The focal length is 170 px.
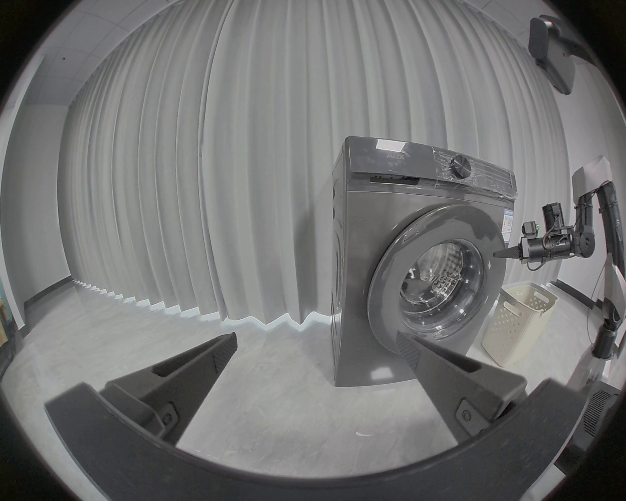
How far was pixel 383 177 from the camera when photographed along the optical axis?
1.104 ft

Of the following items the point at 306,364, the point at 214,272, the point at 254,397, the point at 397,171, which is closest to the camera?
the point at 397,171

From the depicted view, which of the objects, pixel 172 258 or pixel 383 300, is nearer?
pixel 383 300

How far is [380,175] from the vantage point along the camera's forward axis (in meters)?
0.331

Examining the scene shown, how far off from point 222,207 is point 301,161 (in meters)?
0.449

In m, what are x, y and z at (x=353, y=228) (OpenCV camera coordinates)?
(0.093, -0.049, 0.377)

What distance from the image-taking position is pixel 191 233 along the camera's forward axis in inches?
32.35

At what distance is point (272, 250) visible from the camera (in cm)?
83.8

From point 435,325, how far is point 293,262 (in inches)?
25.37

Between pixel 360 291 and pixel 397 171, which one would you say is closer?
pixel 397 171

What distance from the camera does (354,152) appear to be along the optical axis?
1.066 ft

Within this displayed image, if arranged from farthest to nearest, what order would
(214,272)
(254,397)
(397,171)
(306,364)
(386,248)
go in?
1. (214,272)
2. (306,364)
3. (254,397)
4. (386,248)
5. (397,171)

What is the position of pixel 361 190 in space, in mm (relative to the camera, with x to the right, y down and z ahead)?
(108, -130, 350)

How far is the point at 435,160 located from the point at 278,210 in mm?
639

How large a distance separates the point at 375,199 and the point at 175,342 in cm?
117.6

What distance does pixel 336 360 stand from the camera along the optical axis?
1.792 ft

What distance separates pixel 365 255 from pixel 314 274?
1.773 feet

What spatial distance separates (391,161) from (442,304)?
529 millimetres

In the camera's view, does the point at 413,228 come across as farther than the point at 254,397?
No

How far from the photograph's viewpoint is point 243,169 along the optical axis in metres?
0.699

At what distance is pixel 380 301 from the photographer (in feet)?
1.282

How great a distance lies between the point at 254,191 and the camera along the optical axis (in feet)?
2.379

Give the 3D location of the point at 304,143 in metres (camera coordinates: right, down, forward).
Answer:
(-0.036, -0.514, 0.730)
